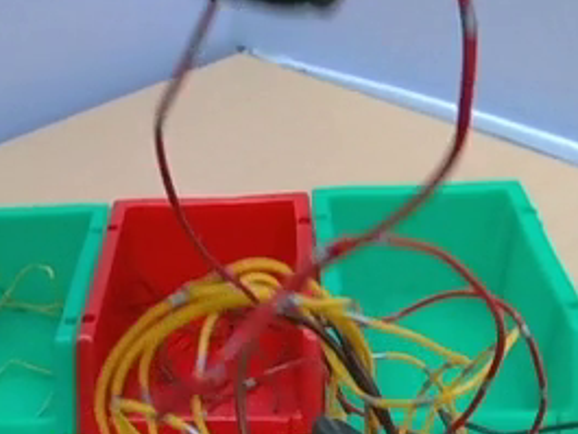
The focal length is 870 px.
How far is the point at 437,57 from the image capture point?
829 mm

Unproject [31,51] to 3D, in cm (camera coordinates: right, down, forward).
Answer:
(-26.0, -16.8, 86.9)

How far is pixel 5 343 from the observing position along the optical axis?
53.3 centimetres

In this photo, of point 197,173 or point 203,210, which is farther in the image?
point 197,173

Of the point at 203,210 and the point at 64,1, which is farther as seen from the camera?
the point at 64,1

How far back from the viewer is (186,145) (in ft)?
2.585

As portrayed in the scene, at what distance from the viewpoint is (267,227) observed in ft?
1.741

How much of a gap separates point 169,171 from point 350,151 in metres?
0.154

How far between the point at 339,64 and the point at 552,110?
0.796ft

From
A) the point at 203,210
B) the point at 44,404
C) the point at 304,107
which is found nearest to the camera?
the point at 44,404

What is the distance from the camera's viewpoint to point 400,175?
71.4 centimetres

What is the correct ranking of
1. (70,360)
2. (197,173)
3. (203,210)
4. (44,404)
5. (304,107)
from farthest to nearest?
(304,107), (197,173), (203,210), (44,404), (70,360)

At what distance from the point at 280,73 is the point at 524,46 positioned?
0.261m

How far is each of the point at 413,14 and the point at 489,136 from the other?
0.143 meters

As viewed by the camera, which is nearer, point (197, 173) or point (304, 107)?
point (197, 173)

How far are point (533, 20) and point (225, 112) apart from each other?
27.5 centimetres

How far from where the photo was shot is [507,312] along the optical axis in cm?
50.1

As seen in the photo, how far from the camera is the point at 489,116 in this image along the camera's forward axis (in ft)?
2.630

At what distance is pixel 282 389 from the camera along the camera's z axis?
16.78 inches

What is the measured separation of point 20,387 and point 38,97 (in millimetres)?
466

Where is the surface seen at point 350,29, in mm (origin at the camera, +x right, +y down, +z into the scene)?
(56, -181, 898)

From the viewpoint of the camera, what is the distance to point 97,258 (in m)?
0.481

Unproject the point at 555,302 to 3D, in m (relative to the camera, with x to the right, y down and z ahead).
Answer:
(0.125, 0.042, 0.435)
